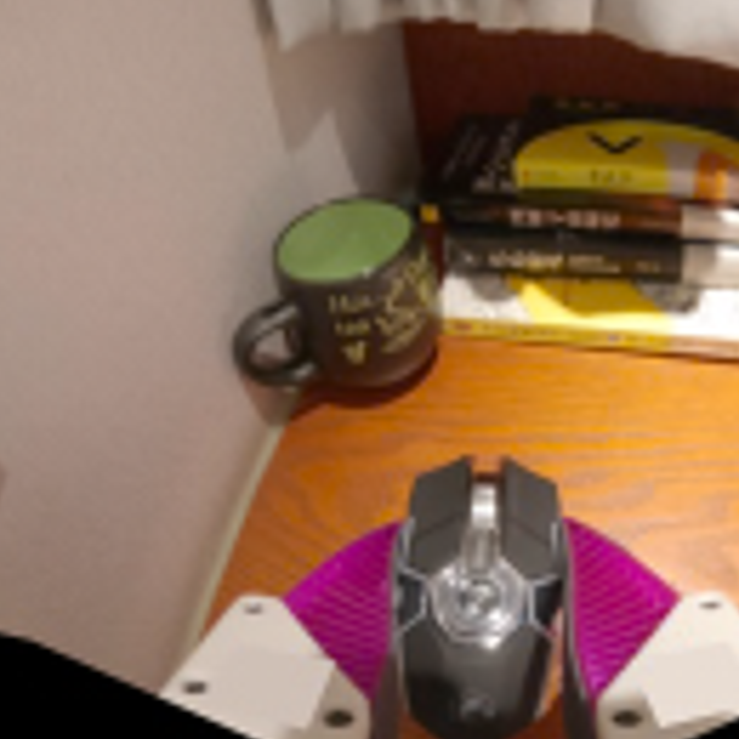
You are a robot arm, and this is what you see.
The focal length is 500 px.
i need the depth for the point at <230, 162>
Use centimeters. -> 23.8 centimeters
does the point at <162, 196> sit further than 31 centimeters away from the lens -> no
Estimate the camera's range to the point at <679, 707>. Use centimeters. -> 5.6 centimeters
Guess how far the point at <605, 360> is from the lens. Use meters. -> 0.290 meters
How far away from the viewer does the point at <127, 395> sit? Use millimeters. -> 202 millimeters
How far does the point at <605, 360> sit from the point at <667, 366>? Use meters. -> 0.042 meters
